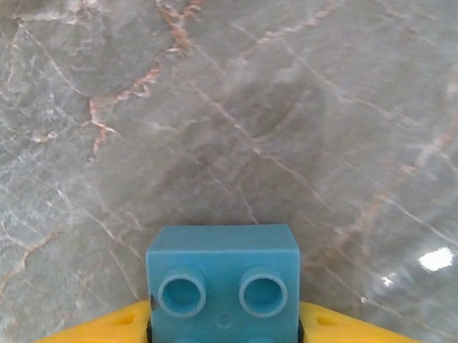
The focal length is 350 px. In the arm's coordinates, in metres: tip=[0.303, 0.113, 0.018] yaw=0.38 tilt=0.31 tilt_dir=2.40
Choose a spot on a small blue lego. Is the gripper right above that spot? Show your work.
Small blue lego: at (224, 301)
Where the gripper would land: (229, 319)
Error right in the image: about 0.001 m
Error up in the image: about 0.014 m
Image right, in the arm's axes = (cos(yaw), sin(yaw)) = (cos(0.38), sin(0.38)) = (0.929, 0.371)
Image up, in the arm's axes = (-sin(yaw), cos(yaw)) = (-0.371, 0.929)
Move = error right * image right + error up * image up = 0.001 * (0.929, 0.371) + 0.014 * (-0.371, 0.929) = (-0.004, 0.013) m
Target = tip + move = (0.303, 0.113) + (-0.004, 0.013) = (0.299, 0.126) m
Length of the move = sqrt((-0.004)^2 + 0.013^2) = 0.014 m
Lined up (within 0.02 m)? 0.014 < 0.02, so yes
